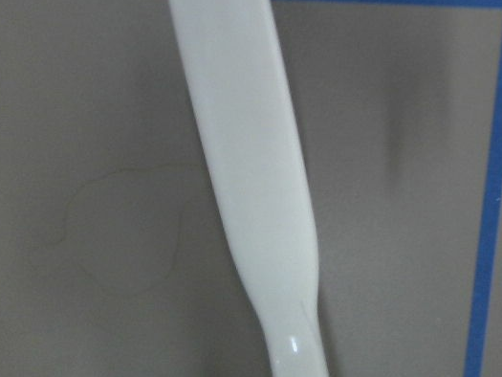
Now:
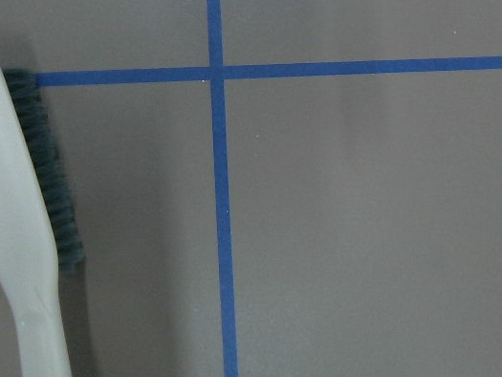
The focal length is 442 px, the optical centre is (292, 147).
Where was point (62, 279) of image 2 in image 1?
hidden
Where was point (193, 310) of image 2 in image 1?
[434, 319]
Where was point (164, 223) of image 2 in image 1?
[413, 206]
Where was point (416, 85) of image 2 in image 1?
out of view
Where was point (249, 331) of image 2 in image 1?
[499, 352]
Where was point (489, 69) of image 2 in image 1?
out of view
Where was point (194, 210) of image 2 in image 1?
[454, 193]
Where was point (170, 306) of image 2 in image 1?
[406, 311]
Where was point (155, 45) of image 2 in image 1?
out of view
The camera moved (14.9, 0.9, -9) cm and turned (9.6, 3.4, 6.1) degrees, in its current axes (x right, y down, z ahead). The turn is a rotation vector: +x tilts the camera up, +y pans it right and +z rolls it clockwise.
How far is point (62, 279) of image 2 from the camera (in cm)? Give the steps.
In image 1: hidden, so can't triangulate
Depth by eye ≈ 31.3 cm
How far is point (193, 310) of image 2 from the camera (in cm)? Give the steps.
In image 1: (434, 319)
Lens distortion: small
With the camera's turn undone = (434, 319) rotated by (-9.6, -3.4, -6.1) degrees = (438, 390)
Parallax in x = 438 - 193 = 245 px
Pixels from centre = 438 - 292 = 146 px
Depth = (focal length × move right - pixels from centre × move ahead) / parallax = (442 × 14.9 - 146 × (-9)) / 245 = (6585.8 - (-1314)) / 245 = 7899.8 / 245 = 32.2 cm
